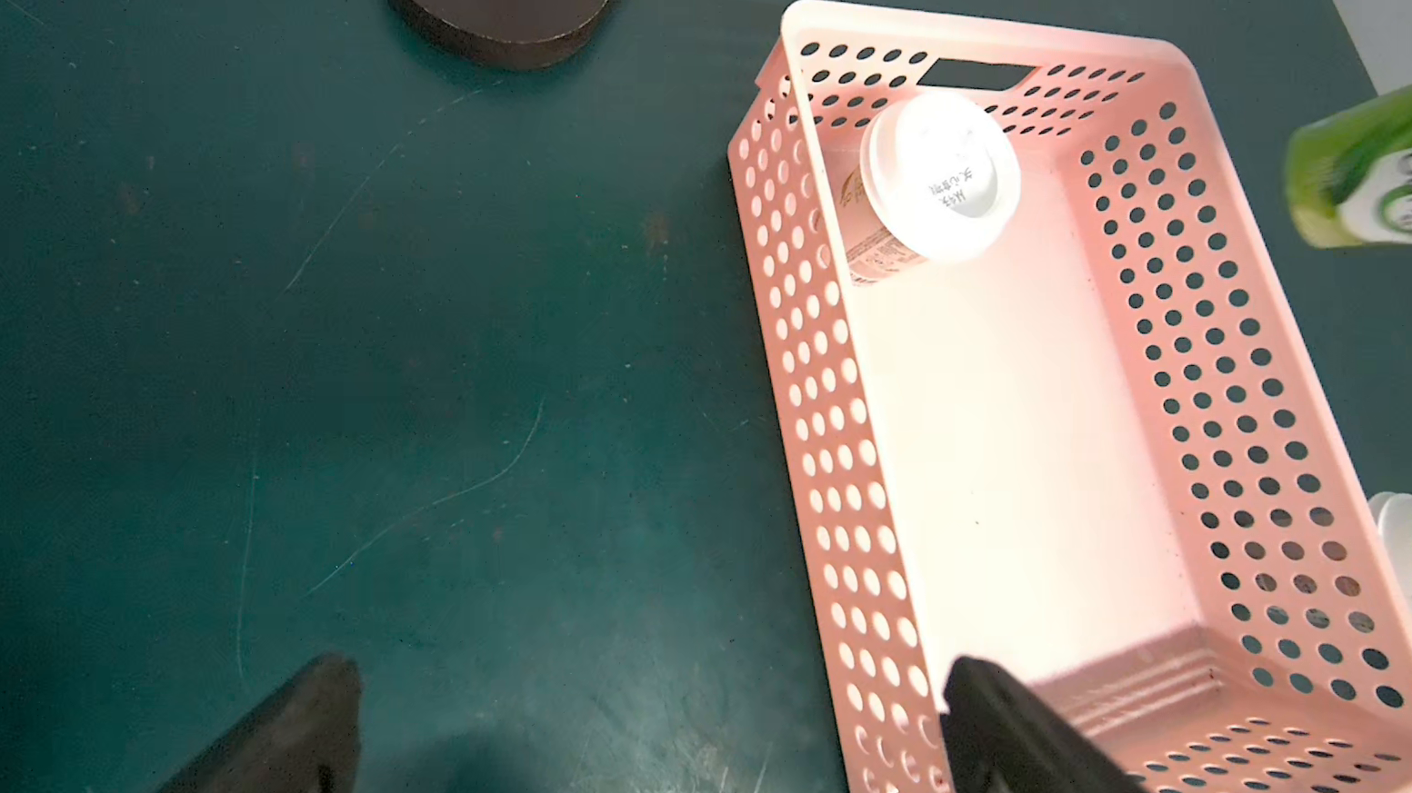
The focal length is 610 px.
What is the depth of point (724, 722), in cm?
25.1
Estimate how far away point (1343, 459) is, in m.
0.278
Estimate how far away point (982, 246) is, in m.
0.262
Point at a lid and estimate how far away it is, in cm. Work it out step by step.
Pixel: (939, 164)
Endpoints: (879, 113), (1000, 233)
Apparent size = √((1000 − 879)² + (233 − 113)²) = 170 px
Real size ≈ 7.0 cm
Distance = focal length × real size / apparent size = 610 × 7.0 / 170 = 25.1 cm
